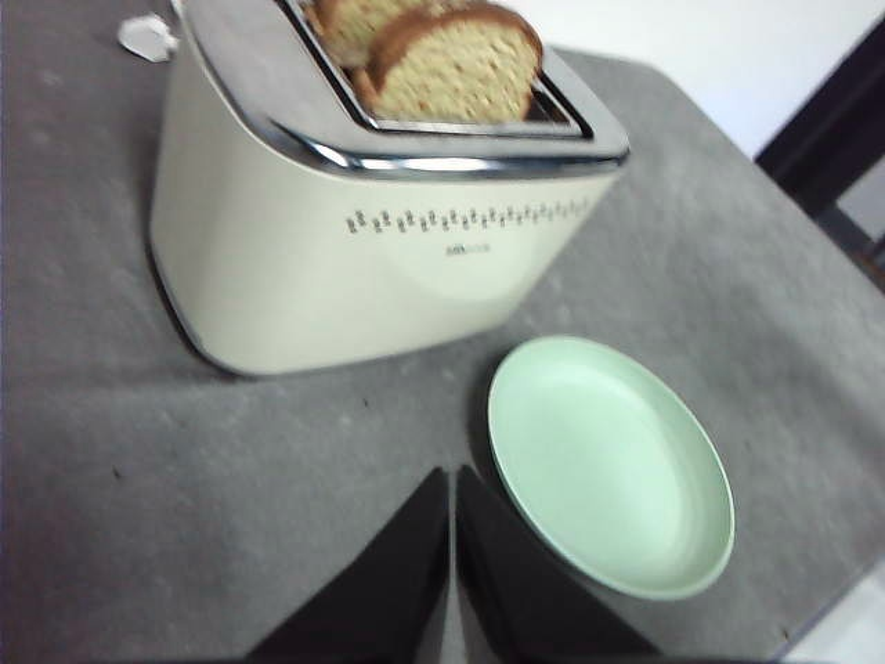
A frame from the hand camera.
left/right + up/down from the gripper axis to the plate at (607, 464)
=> The gripper should go 4.5 inches right and 7.3 inches down.
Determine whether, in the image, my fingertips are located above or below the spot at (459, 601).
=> The fingertips appear above the spot at (459, 601) in the image.
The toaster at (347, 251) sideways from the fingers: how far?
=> 2.1 inches left or so.
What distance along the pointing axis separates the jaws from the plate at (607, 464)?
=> About 11.8 inches.
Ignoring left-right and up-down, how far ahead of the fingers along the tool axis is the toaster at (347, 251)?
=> Still 7.7 inches.
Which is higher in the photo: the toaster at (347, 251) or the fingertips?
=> The toaster at (347, 251) is higher in the photo.
